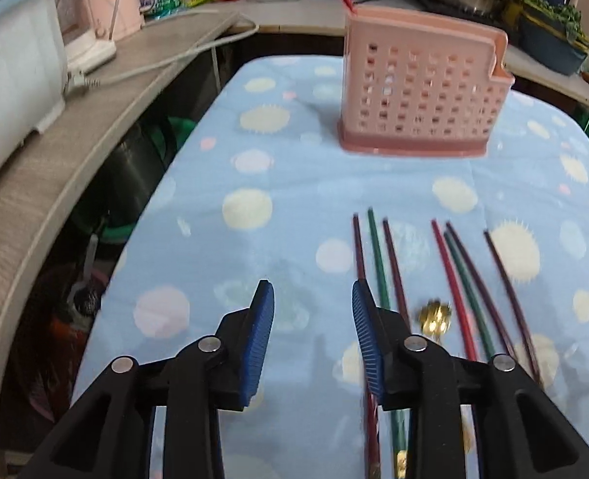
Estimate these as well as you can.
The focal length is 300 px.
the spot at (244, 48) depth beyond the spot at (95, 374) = 39.1 centimeters
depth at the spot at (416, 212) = 25.9 centimeters
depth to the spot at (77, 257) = 43.0 centimeters
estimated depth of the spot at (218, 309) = 21.7 centimeters
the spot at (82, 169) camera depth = 21.3 centimeters
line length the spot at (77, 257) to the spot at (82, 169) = 30.8 centimeters
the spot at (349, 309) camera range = 21.4 centimeters
